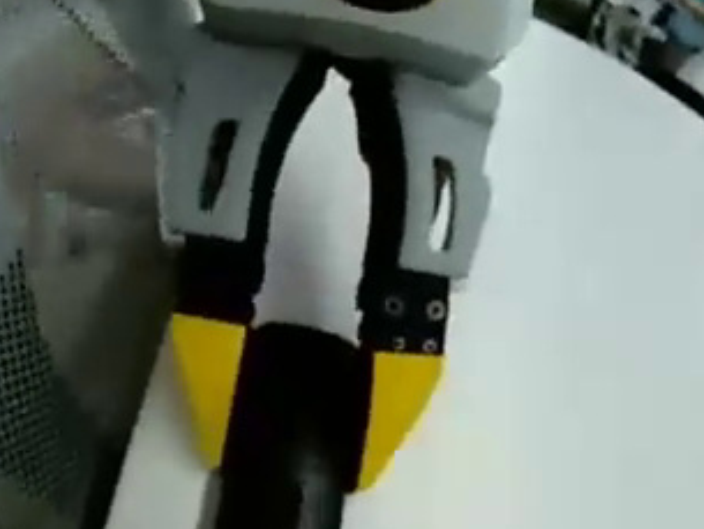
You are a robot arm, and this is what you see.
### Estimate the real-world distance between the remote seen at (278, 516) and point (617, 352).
19.5 centimeters

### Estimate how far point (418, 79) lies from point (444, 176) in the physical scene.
2.8 centimeters

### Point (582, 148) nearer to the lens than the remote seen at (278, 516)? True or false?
false

